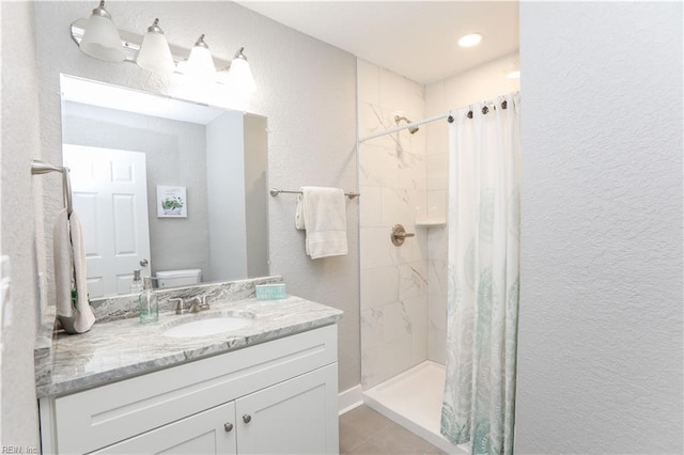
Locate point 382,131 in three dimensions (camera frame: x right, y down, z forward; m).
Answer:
(0.28, -0.67, 2.21)

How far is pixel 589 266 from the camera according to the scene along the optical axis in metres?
1.03

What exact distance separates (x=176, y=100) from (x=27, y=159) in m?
0.88

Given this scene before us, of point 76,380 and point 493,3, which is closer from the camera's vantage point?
point 76,380

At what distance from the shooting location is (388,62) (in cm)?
232

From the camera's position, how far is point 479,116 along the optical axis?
1643 mm

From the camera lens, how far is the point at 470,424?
1704mm

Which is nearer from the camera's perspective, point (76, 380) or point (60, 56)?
point (76, 380)

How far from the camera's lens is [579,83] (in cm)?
105

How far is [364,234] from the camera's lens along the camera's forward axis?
7.54ft

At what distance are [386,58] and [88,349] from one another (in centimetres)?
232

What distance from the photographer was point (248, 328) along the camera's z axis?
48.7 inches

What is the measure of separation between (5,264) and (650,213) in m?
1.44

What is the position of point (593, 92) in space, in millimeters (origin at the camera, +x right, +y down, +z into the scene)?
(806, -433, 1017)

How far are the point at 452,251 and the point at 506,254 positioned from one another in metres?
0.31

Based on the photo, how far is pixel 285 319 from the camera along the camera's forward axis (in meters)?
1.33

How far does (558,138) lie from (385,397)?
1.95 meters

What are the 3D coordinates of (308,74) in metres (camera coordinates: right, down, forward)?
(-0.21, -0.96, 1.98)

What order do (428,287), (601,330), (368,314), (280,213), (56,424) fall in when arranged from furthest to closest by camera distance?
(428,287), (368,314), (280,213), (601,330), (56,424)

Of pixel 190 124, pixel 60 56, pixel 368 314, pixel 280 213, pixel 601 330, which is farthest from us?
pixel 368 314

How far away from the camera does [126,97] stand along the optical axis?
1.39 m

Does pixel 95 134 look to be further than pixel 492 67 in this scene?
No

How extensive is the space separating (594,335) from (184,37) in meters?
2.09
